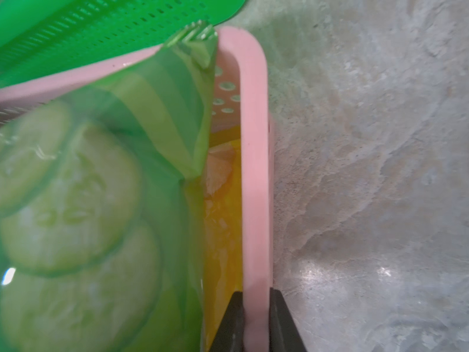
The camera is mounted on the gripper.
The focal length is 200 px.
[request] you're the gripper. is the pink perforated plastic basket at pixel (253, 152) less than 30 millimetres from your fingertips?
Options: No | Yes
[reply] No
